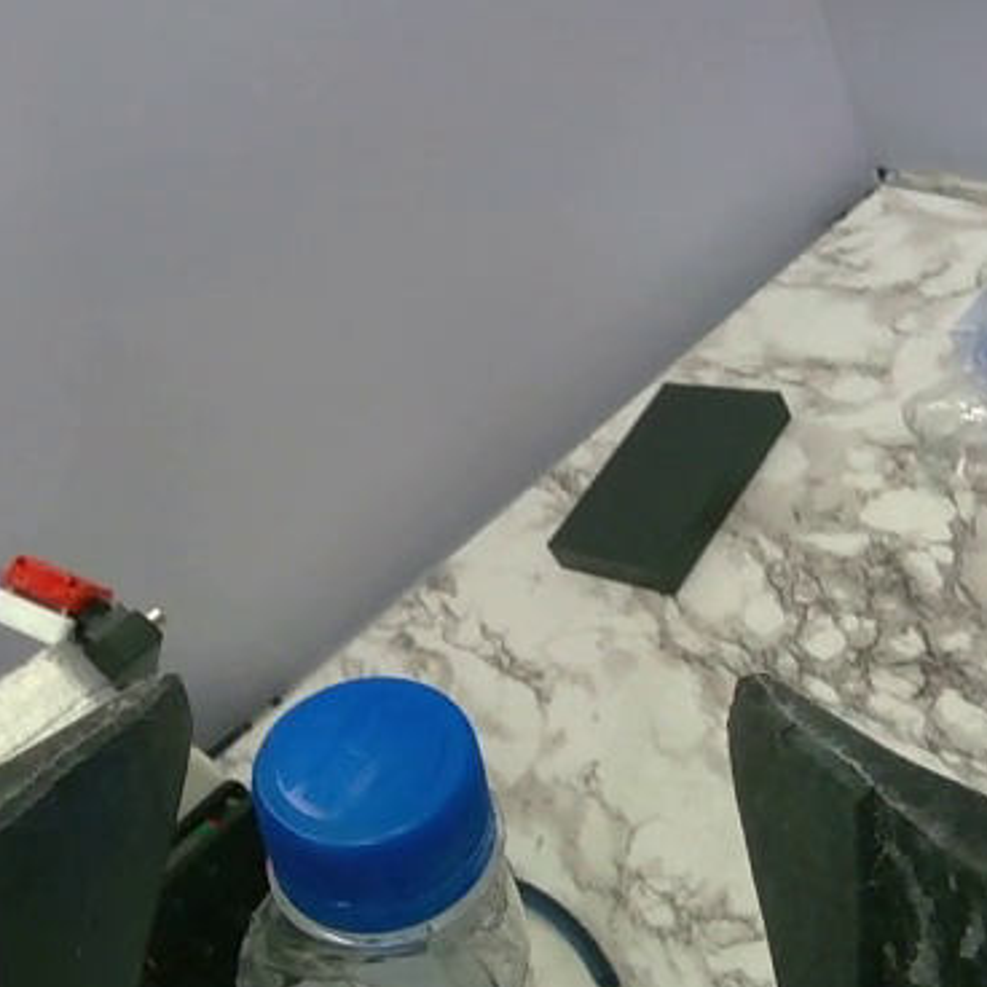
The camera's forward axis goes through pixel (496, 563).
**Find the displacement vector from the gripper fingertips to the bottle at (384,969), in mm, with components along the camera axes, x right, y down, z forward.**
(-10, 39, 0)

